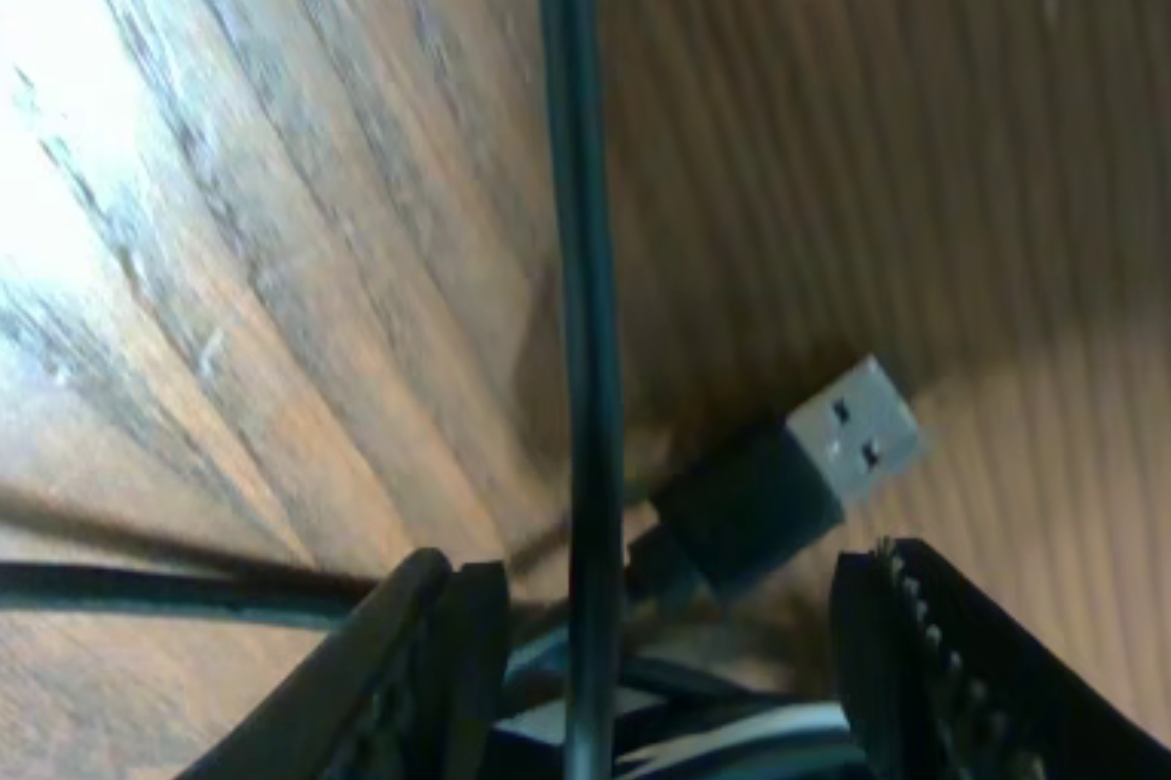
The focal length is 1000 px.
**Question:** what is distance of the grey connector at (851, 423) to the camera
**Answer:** About 11 cm

